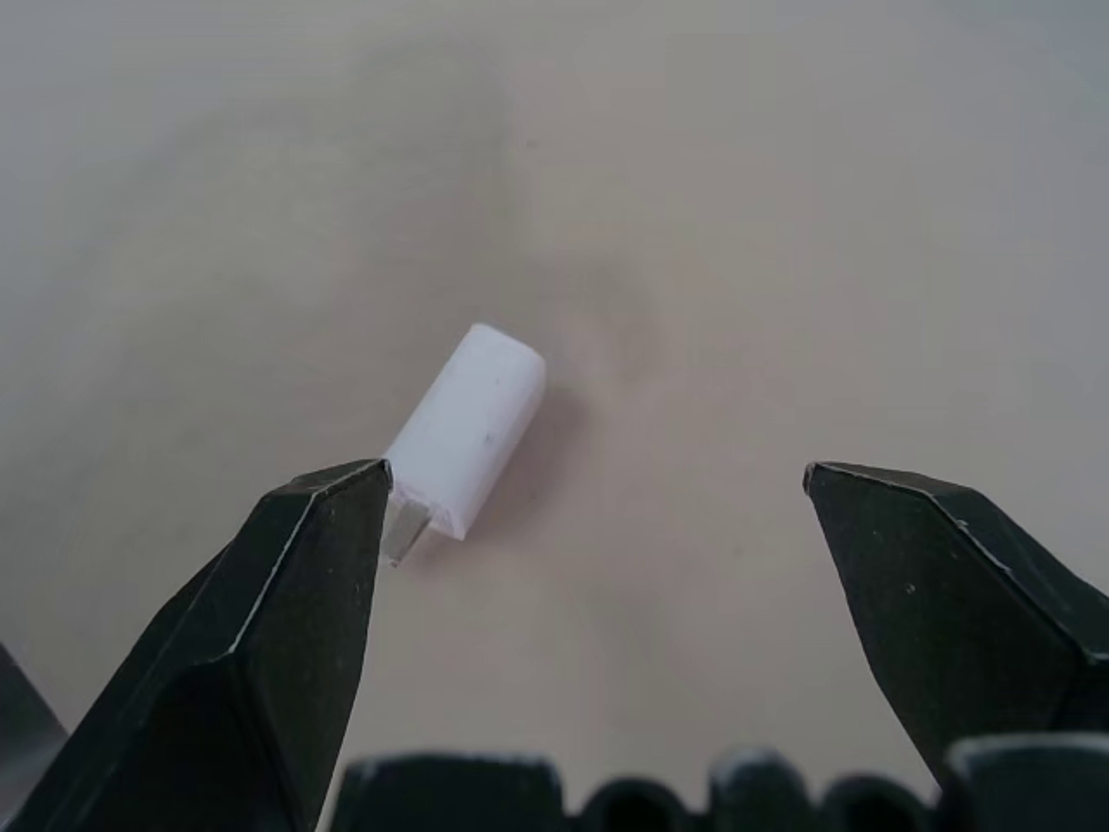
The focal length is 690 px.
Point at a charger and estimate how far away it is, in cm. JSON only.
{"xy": [465, 430], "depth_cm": 17.1}
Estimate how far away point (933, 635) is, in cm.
7.2
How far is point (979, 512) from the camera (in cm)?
7.1
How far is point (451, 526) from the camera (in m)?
0.170
